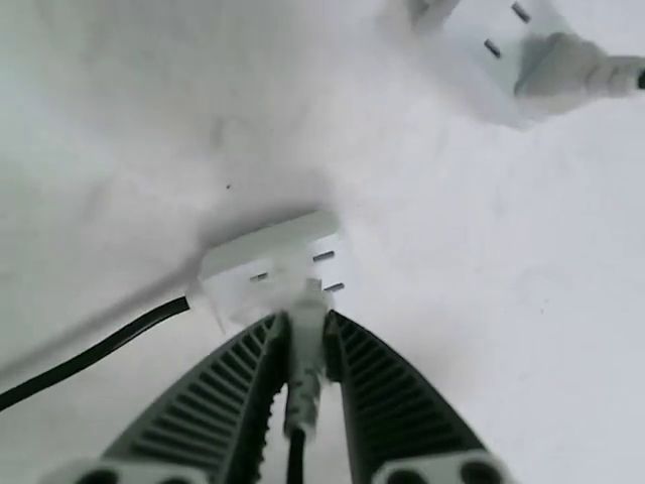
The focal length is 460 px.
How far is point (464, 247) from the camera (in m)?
0.226
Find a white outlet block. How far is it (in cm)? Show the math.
Location: (252, 276)
Endpoints: (199, 276), (350, 262)
Apparent span = √((350 - 199)² + (276 - 262)²) = 152 px
True span ≈ 6.2 cm
Distance from the camera = focal length · true span / apparent span = 460 · 6.2 / 152 = 18.8 cm
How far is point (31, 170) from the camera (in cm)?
17.5
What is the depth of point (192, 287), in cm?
20.6
